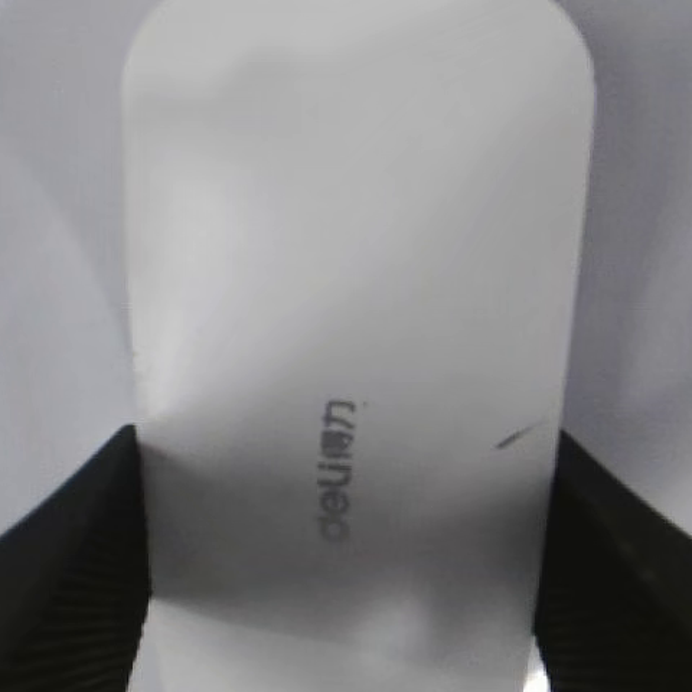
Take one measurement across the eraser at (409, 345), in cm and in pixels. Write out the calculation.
True span ≈ 5.9 cm
Endpoints: (134, 345), (568, 345)
Apparent span = 568 − 134 = 434 px
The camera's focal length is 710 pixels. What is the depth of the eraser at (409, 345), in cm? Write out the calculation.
Distance from the camera = focal length × true span ÷ apparent span = 710 × 5.9 ÷ 434 = 9.7 cm
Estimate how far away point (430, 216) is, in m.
0.089
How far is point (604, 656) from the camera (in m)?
0.085
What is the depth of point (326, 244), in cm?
9.1
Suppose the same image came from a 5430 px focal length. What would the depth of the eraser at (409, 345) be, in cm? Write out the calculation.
Distance from the camera = focal length × true span ÷ apparent span = 5430 × 5.9 ÷ 434 = 73.8 cm
